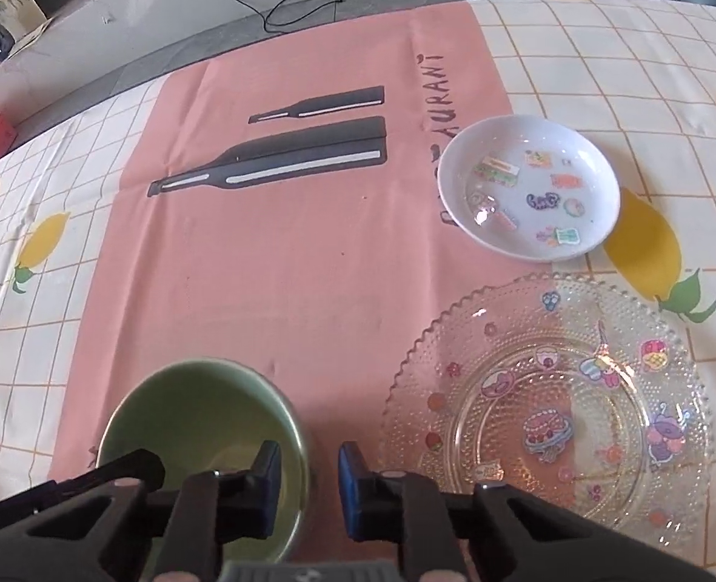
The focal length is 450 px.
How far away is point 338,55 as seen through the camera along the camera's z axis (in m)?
0.330

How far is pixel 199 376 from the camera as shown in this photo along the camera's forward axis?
6.15 inches

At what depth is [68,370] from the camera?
0.252 m

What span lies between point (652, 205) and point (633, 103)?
0.287 ft

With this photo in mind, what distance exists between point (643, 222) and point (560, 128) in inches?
2.69

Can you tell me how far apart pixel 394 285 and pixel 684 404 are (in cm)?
15.3

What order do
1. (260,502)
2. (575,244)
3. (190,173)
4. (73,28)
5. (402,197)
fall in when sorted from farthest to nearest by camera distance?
(73,28), (190,173), (402,197), (575,244), (260,502)

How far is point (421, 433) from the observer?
0.183 meters

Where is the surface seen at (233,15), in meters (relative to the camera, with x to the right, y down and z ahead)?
(-0.367, -0.895, 1.222)

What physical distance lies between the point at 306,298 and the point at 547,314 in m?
0.119

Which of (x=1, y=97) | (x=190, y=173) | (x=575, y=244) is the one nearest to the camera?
(x=575, y=244)

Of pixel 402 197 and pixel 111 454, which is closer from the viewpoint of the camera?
pixel 111 454

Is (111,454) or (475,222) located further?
(475,222)

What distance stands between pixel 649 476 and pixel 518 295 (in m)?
0.102

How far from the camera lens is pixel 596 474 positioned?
0.527 ft

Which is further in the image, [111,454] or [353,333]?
[353,333]

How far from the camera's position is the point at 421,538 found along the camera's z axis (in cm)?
6.6

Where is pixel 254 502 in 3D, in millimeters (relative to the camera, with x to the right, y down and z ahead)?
(-21, 43, 84)

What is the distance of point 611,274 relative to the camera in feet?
0.655

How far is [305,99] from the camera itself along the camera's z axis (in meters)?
0.309

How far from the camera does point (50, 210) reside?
0.341 metres

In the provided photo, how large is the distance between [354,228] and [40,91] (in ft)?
5.876

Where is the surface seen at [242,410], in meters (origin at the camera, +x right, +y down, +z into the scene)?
(-0.043, 0.044, 0.161)
